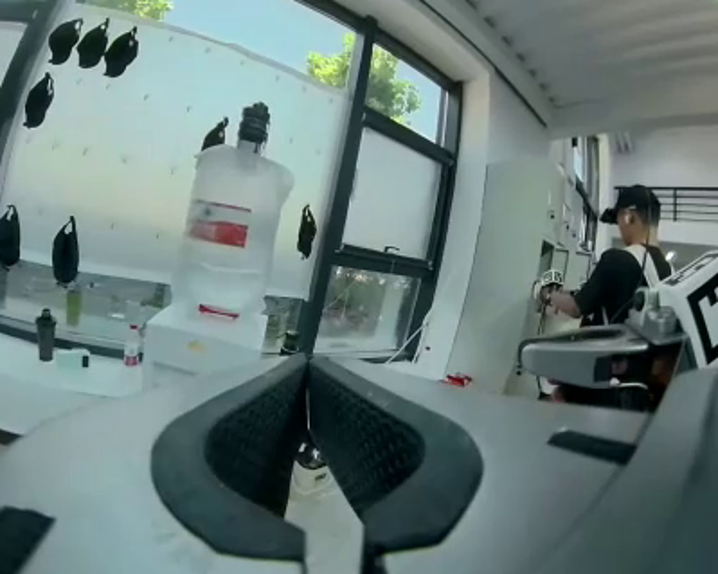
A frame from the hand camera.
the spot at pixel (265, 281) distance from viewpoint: 0.7 m
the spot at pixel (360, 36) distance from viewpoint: 1.3 m
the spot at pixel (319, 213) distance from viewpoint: 1.4 m
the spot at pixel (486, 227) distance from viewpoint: 1.7 m
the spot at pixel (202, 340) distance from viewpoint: 0.6 m
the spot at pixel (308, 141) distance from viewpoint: 1.3 m
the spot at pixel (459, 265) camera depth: 1.9 m
